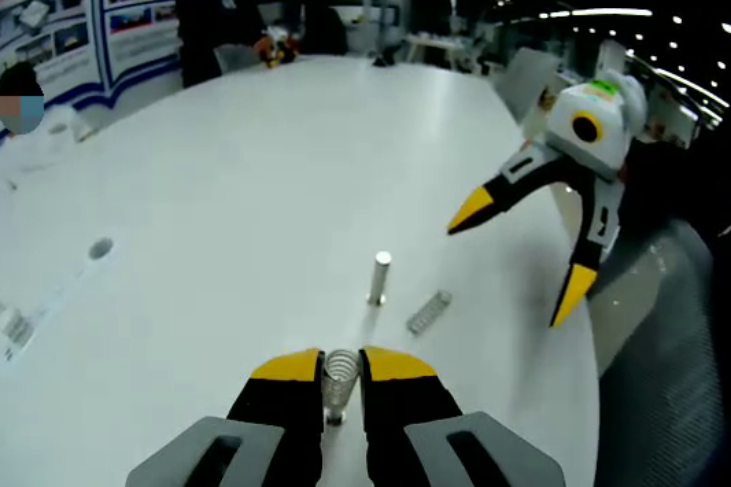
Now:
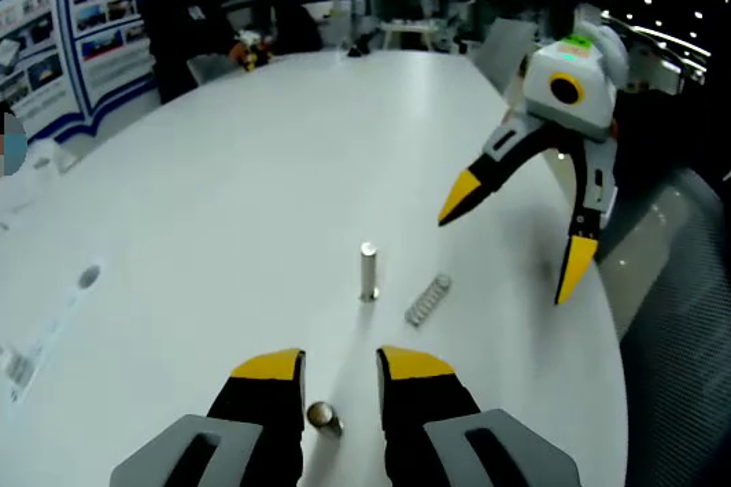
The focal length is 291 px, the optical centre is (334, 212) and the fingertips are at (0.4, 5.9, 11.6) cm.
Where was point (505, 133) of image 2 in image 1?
[522, 159]
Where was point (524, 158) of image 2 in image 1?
[536, 185]
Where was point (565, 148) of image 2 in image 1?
[574, 185]
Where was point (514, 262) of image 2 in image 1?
[512, 286]
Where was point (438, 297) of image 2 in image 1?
[438, 310]
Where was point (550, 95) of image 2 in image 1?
[571, 131]
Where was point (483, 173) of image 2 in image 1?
[496, 192]
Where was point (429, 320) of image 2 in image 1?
[428, 330]
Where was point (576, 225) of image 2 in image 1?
[578, 255]
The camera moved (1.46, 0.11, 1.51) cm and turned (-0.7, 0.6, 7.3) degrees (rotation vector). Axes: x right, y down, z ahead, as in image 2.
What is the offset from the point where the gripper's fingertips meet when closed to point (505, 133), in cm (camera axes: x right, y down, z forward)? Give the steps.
Same point in image 1: (522, 159)
Lens distortion: too large to triangulate
Estimated depth ≈ 20.5 cm
Right of the camera ≈ 14.2 cm
Down from the camera ≈ -6.5 cm
From the fingertips = (right, down, depth) − fingertips = (14.2, -6.5, 20.5) − (0.4, 5.9, 11.6) = (13.8, -12.4, 8.9) cm
Would the fingertips close on that exact spot? no
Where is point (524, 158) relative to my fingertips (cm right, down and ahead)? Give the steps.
Same point in image 1: (536, 185)
Lens distortion: too large to triangulate
Estimated depth ≈ 20.1 cm
Right of the camera ≈ 15.7 cm
Down from the camera ≈ -4.5 cm
From the fingertips = (right, down, depth) − fingertips = (15.7, -4.5, 20.1) − (0.4, 5.9, 11.6) = (15.3, -10.4, 8.5) cm
Would the fingertips close on that exact spot? no
